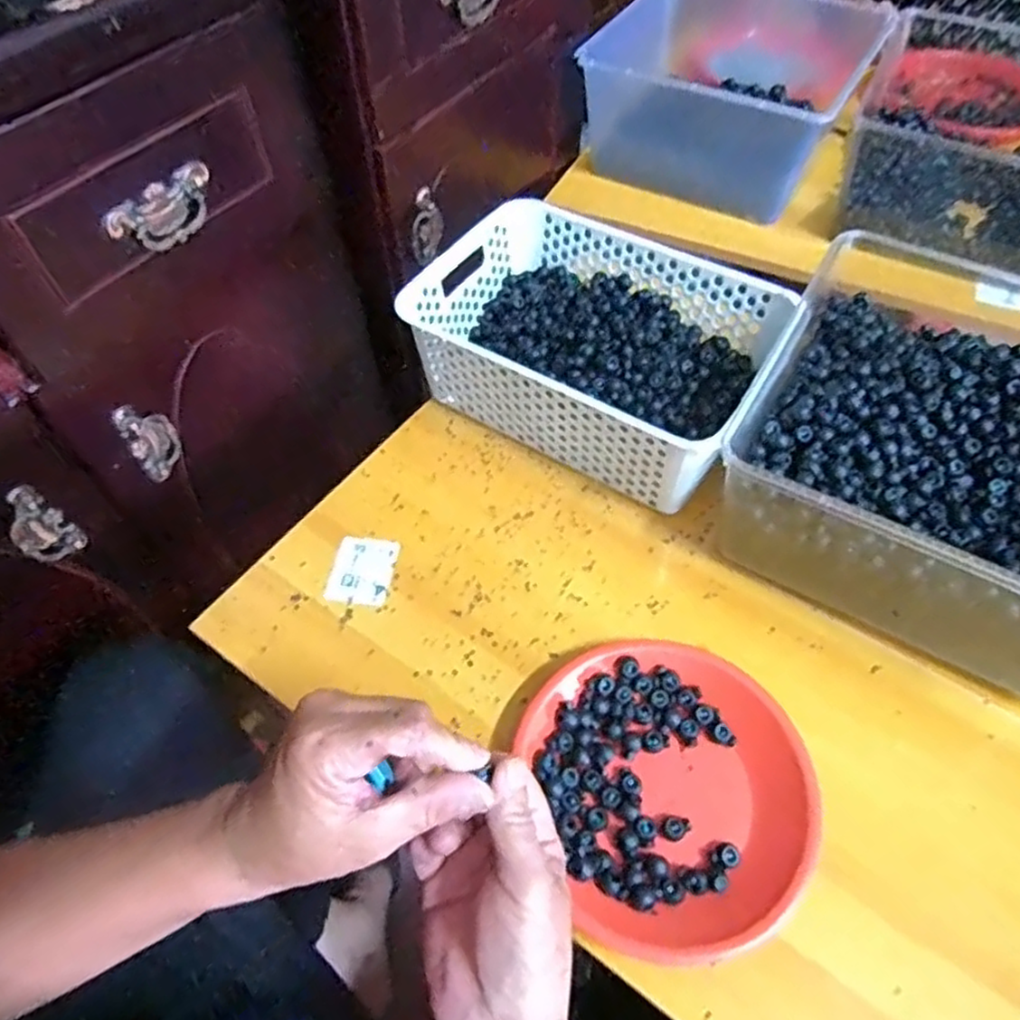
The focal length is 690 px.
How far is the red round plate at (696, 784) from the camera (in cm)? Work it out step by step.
Opposite edges: (666, 641), (666, 966)
True size ≈ 21.6 cm
Size in the image = 966 - 641 = 325 px
Distance = focal length × true size / size in the image = 690 × 21.6 / 325 = 45.9 cm
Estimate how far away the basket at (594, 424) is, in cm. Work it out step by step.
Opposite edges: (401, 288), (720, 449)
True size ≈ 32.9 cm
Size in the image = √((720 - 401)² + (449 - 288)²) = 357 px
Distance = focal length × true size / size in the image = 690 × 32.9 / 357 = 63.6 cm
